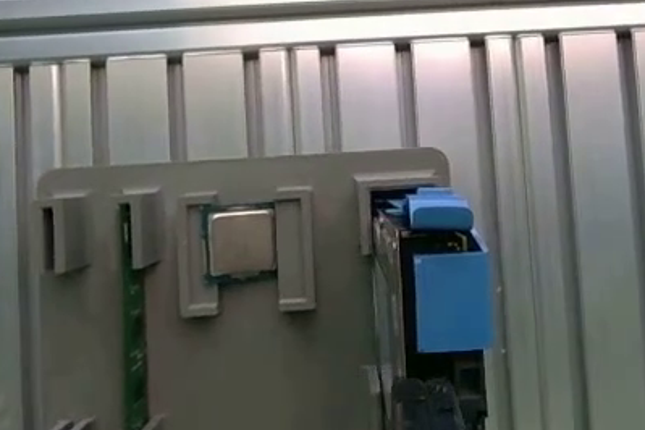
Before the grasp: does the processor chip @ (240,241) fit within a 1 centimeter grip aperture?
Nope
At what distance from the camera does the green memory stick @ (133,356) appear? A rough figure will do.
29 centimeters
